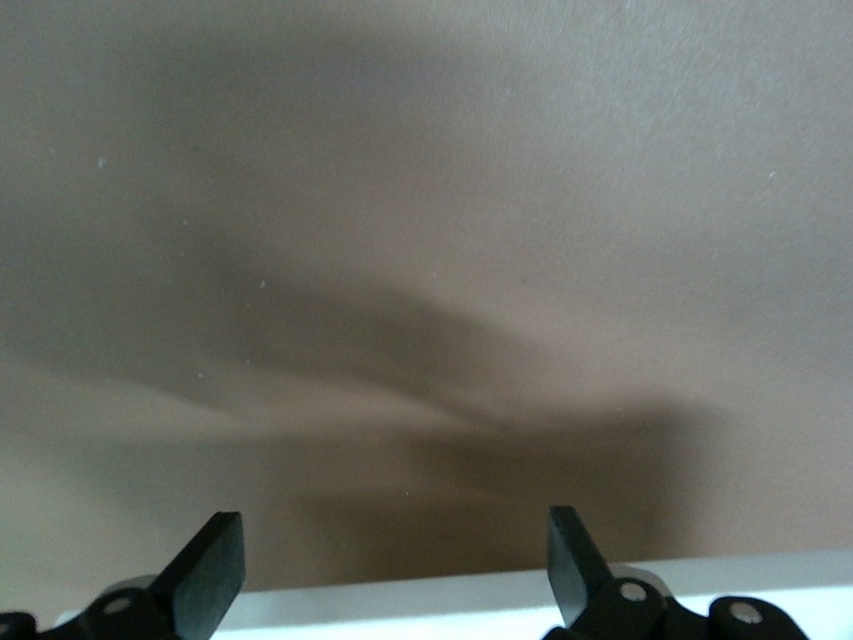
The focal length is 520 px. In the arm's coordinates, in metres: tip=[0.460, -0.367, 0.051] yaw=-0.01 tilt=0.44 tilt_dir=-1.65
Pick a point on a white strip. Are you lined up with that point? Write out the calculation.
White strip: pixel (401, 599)
Going straight down, the gripper lands at: (408, 409)
Error right in the picture ≈ 0.002 m
Error up in the picture ≈ -0.017 m
Picture right, in the arm's axes = (cos(yaw), sin(yaw)) = (cos(-0.01), sin(-0.01)) = (1.000, -0.010)
Picture up, in the arm's axes = (-sin(yaw), cos(yaw)) = (0.010, 1.000)
Move = error right × picture right + error up × picture up = 0.002 × (1.000, -0.010) + (-0.017) × (0.010, 1.000) = (0.002, -0.017) m
Target = tip + move = (0.460, -0.367) + (0.002, -0.017) = (0.462, -0.384) m
Length of the move = √(0.002² + (-0.017)²) = 0.017 m
Lined up (within 0.02 m)? 0.017 < 0.02, so yes
